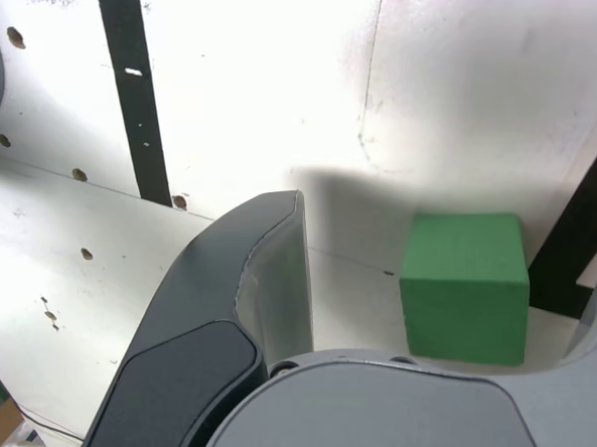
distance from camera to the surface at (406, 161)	15.1 centimeters
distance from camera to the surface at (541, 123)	12.8 centimeters
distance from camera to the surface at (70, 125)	20.0 centimeters
